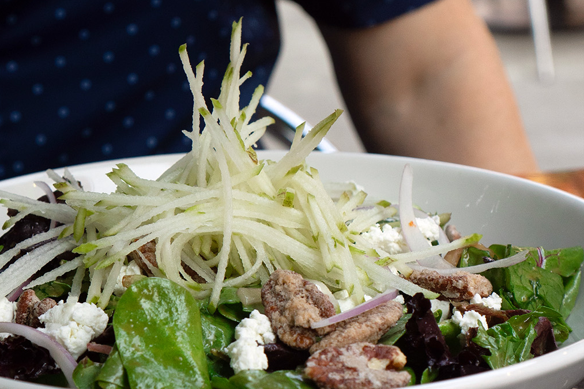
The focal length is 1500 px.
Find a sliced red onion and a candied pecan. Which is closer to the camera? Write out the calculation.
Sliced red onion: pixel (413, 226), depth ~ 56.4 cm
Candied pecan: pixel (358, 368), depth ~ 45.5 cm
Compare the depths: 45.5 < 56.4
Answer: candied pecan
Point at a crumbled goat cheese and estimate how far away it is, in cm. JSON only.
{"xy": [74, 324], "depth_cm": 49.3}
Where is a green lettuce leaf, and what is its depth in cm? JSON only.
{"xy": [161, 341], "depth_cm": 47.3}
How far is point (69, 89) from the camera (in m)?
0.82
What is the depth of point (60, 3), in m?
0.80
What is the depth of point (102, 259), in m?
0.53
